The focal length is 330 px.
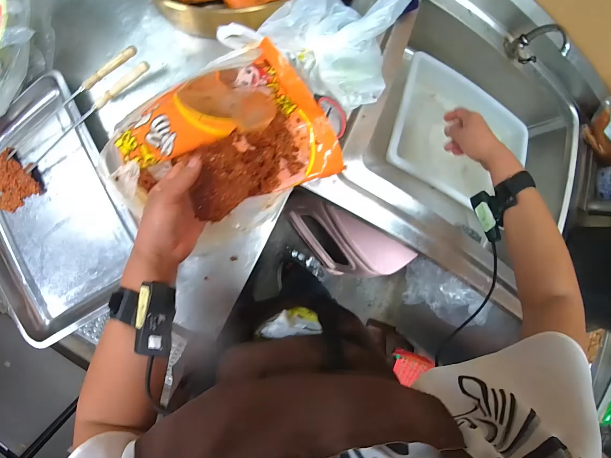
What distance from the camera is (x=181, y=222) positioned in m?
0.327

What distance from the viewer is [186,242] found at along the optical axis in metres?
0.336

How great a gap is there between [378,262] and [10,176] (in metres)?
0.827

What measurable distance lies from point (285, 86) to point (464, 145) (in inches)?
10.61

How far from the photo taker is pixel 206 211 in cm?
37.3

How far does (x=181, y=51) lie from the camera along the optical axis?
1.438 ft

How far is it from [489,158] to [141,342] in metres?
0.464

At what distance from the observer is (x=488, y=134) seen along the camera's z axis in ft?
1.305

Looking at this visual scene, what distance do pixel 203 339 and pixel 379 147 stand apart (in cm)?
54.1

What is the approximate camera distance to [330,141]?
44.1 cm

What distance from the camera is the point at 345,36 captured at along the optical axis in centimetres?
40.9

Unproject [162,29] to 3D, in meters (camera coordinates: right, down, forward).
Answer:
(-0.212, -0.333, 0.428)

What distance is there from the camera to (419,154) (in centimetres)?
70.3

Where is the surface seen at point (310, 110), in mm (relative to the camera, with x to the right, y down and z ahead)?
(11, -157, 421)

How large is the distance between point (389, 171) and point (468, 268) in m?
0.273

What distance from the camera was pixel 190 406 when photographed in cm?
21.7

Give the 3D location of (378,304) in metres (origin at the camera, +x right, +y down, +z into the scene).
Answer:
(0.312, 0.308, 1.336)
